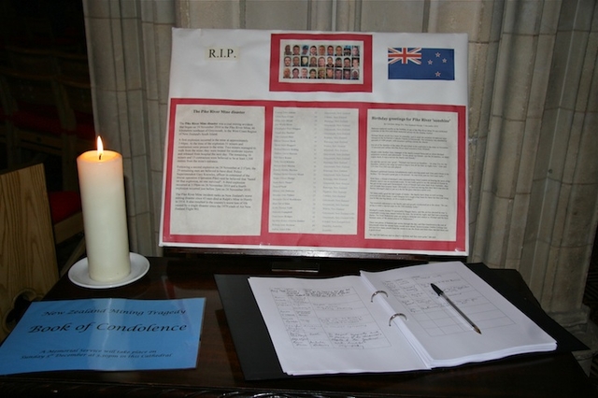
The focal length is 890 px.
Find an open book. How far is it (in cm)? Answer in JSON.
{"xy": [391, 320], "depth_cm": 148.5}
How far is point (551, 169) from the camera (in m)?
2.22
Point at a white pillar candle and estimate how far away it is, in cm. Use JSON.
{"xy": [105, 213], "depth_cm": 159.6}
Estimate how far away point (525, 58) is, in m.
1.95
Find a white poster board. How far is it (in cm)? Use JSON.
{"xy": [317, 141], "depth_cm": 169.2}
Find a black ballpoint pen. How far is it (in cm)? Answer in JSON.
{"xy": [454, 306], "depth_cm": 151.0}
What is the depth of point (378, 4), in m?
1.85
